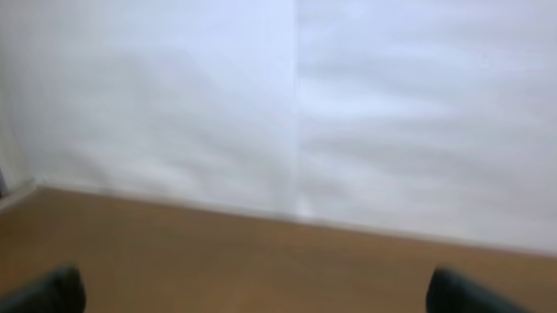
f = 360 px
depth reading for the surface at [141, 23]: 688 mm
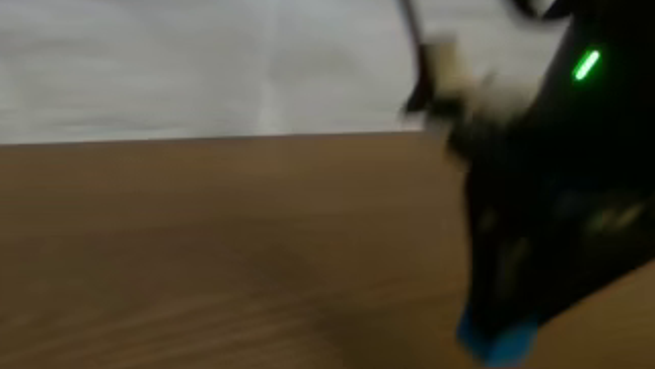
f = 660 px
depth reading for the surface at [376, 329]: 422 mm
